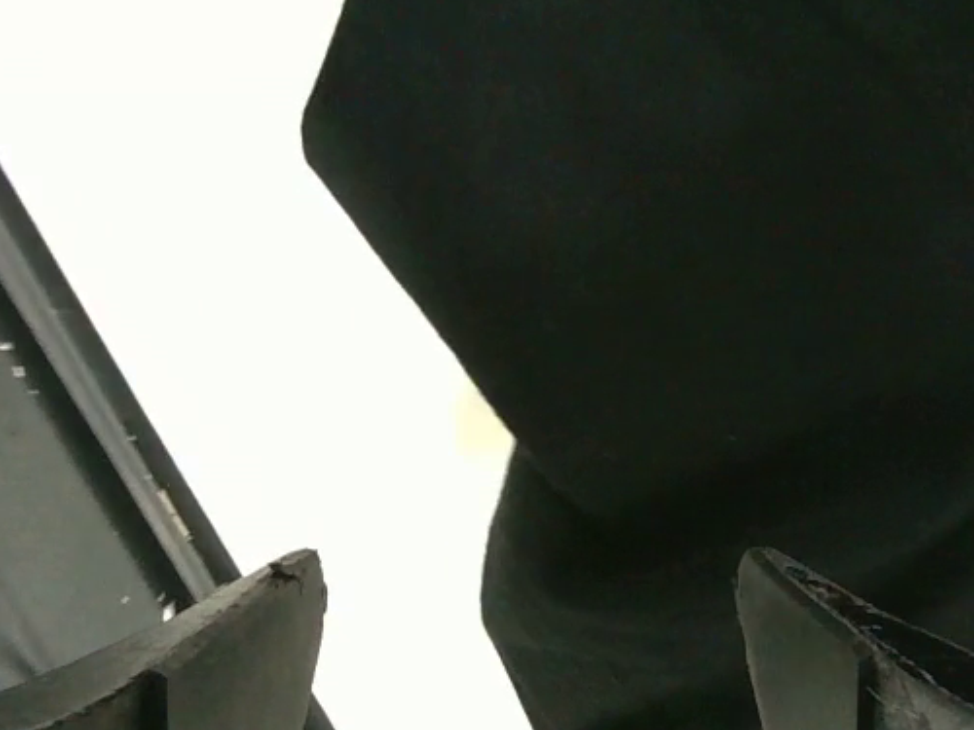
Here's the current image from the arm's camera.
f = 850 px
Gripper needs to go left or right to reach the black rail at [47, 324]?
A. left
B. right
A.
From where this photo was taken, how far away is the black rail at [47, 324]?
A. 10.6 centimeters
B. 5.5 centimeters
C. 20.2 centimeters
C.
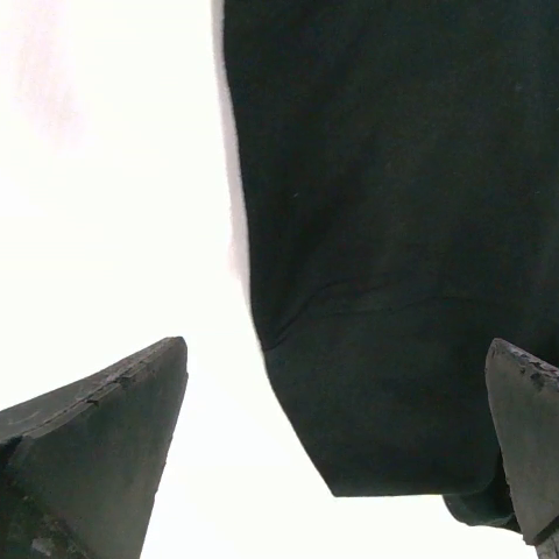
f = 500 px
Gripper needs to go left or right to reach the black cloth at [540, 175]?
A. left
B. right
B.
From where this photo was taken, how far away is the black cloth at [540, 175]?
A. 23.6 centimeters
B. 50.1 centimeters
C. 11.1 centimeters
D. 5.2 centimeters
A.
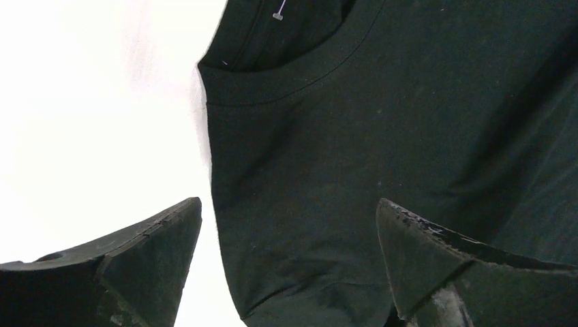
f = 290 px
From where this photo was taken, how far away is the collar at [286, 95]?
A. 18.2 centimeters
B. 38.1 centimeters
A.
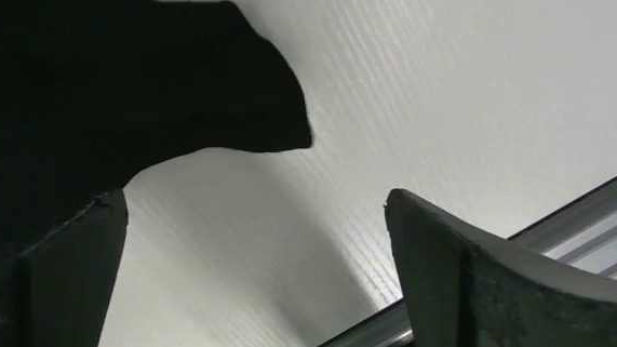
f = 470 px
From where this photo was taken, how far away is the metal rail at [595, 203]?
A. 27.6 centimeters
B. 64.3 centimeters
C. 42.2 centimeters
A.
